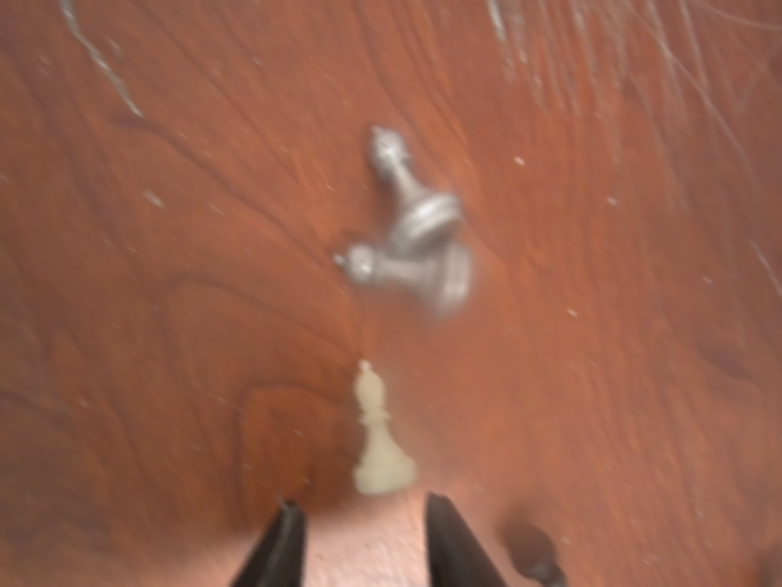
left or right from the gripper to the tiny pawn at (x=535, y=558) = Right.
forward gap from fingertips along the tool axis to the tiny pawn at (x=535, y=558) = 1.4cm.
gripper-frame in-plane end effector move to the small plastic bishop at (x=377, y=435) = Right by 0.2cm, up by 0.2cm.
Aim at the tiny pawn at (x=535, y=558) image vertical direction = Down.
